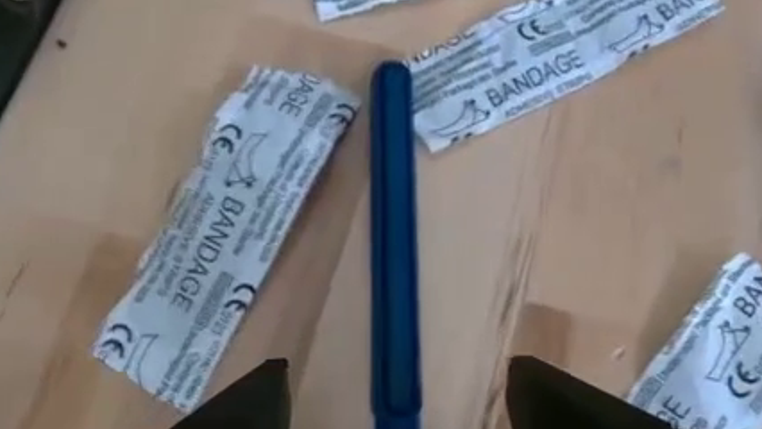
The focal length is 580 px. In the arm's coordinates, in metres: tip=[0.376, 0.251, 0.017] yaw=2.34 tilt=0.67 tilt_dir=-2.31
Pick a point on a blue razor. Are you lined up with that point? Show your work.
Blue razor: at (392, 315)
Spot straight below the gripper: (409, 379)
Error right in the image ≈ -0.003 m
Error up in the image ≈ 0.013 m
Image right, in the arm's axes = (cos(yaw), sin(yaw)) = (cos(2.34), sin(2.34)) = (-0.696, 0.718)
Image up, in the arm's axes = (-sin(yaw), cos(yaw)) = (-0.718, -0.696)
Move = error right × image right + error up × image up = -0.003 × (-0.696, 0.718) + 0.013 × (-0.718, -0.696) = (-0.007, -0.011) m
Target = tip + move = (0.376, 0.251) + (-0.007, -0.011) = (0.369, 0.240) m
Length of the move = √((-0.007)² + (-0.011)²) = 0.013 m
Lined up (within 0.02 m)? 0.013 < 0.02, so yes
